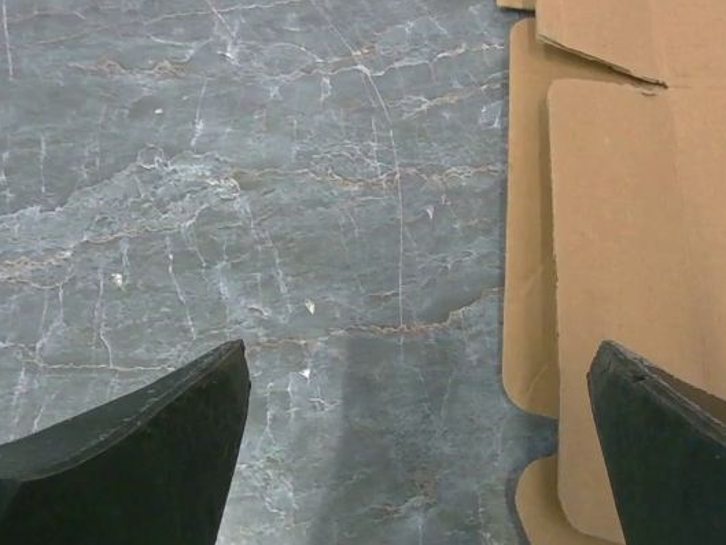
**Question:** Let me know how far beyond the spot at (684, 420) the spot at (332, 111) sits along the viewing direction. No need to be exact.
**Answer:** Something like 6 inches.

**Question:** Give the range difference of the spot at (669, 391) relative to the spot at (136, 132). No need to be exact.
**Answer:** -6 inches.

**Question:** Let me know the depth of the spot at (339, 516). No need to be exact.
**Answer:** Depth: 8 inches.

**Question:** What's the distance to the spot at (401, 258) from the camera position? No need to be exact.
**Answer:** 9 inches, roughly.

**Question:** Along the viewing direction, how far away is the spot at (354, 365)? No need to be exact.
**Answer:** I'd say 8 inches.

